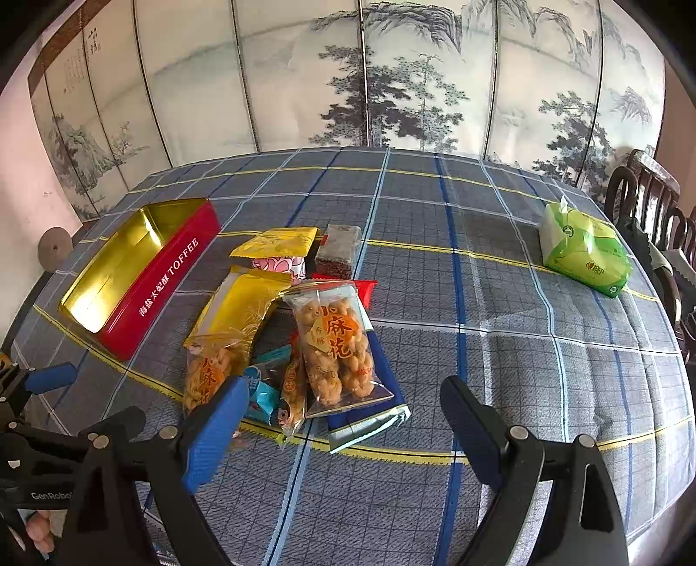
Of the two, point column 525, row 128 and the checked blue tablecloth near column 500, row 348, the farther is point column 525, row 128.
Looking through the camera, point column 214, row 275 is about 28cm away.
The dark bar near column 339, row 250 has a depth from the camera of 25cm.
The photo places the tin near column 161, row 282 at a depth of 25cm.
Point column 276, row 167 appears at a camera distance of 48cm.
